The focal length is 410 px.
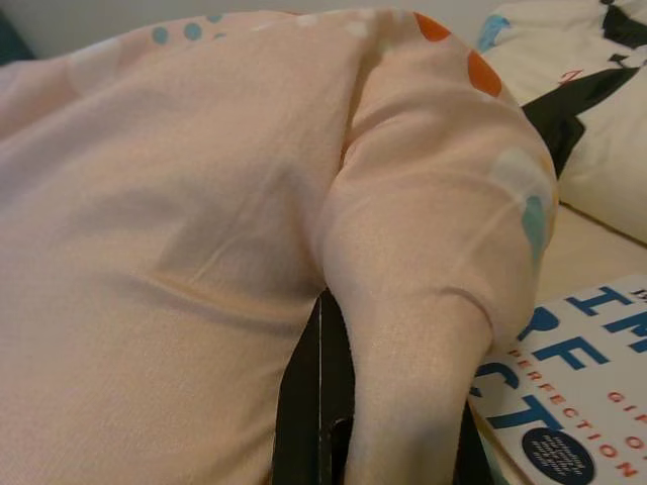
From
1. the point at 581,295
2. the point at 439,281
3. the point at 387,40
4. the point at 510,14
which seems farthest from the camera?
the point at 510,14

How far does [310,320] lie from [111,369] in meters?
0.04

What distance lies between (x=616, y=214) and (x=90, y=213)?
0.41 metres

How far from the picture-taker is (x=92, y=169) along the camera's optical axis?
0.337 feet

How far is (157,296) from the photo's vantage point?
88mm

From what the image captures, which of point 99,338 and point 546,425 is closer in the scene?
point 99,338

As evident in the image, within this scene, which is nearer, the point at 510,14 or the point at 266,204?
the point at 266,204

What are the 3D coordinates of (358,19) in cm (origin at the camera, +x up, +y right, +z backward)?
(6.2, 1.0, -11.8)

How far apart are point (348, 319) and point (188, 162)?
54 mm

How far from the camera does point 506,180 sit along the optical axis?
0.334ft

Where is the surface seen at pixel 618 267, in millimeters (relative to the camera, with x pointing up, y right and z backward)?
(-27, 246, -340)

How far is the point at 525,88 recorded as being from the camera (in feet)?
1.71

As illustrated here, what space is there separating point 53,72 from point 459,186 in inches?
4.77

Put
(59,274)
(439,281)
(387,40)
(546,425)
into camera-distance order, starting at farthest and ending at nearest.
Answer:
(546,425) → (387,40) → (59,274) → (439,281)

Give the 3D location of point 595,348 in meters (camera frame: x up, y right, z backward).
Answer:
(-0.077, 0.187, -0.279)

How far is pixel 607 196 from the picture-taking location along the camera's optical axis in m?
0.36

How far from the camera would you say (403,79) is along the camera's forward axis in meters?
0.11

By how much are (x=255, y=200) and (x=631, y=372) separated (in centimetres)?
28.5

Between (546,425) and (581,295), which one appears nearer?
(546,425)

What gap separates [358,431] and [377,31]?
0.11 metres

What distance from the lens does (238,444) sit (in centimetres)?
7.7

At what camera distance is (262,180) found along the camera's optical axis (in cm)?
9.4

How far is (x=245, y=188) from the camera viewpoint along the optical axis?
9.4 cm
